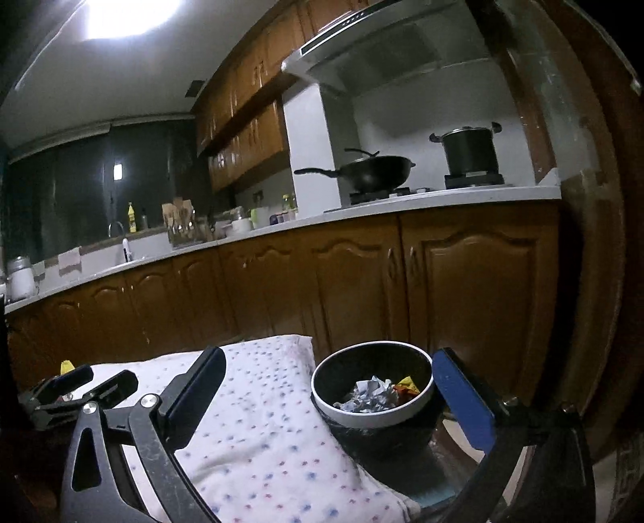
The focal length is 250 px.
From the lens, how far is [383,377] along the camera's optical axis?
458 mm

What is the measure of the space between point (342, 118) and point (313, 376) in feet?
4.268

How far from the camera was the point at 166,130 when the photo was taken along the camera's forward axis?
174.2 centimetres

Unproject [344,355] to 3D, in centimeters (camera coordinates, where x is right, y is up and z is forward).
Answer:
(3.1, -14.7, 44.7)

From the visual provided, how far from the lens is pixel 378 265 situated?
2.493 feet

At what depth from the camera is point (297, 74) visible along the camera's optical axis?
0.915m

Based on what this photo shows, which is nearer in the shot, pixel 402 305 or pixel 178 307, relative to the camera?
pixel 402 305

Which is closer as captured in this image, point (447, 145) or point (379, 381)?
point (379, 381)

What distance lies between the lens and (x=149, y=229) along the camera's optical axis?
167.3 centimetres

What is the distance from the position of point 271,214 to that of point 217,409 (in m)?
1.421

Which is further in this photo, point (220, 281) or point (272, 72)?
point (220, 281)

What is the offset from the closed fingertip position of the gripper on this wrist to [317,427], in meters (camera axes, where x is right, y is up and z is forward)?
(-0.015, -0.167, 0.161)

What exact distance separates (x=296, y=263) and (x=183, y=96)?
2.067 metres

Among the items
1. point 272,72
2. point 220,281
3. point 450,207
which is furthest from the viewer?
point 220,281

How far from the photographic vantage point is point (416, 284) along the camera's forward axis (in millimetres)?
686

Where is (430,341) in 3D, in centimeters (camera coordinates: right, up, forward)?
(31.4, -20.1, 70.1)

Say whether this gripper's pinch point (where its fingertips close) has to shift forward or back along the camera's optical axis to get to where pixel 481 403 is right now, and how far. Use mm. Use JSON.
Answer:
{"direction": "back", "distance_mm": 65}

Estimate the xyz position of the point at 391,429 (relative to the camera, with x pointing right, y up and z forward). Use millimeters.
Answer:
(84, -203, 276)

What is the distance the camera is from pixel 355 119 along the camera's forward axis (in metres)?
1.235

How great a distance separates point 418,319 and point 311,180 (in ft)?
3.024

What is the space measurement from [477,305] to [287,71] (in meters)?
1.256

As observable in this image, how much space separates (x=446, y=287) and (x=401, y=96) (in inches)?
41.28

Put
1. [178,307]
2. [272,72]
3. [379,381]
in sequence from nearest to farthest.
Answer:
[379,381]
[272,72]
[178,307]

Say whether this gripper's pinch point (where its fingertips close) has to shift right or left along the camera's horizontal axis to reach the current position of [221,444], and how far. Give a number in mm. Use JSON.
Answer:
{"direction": "left", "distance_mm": 150}

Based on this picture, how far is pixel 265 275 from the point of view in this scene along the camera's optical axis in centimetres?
123.0

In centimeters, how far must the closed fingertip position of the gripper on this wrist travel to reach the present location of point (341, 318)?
82.4

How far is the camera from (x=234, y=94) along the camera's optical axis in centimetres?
131.4
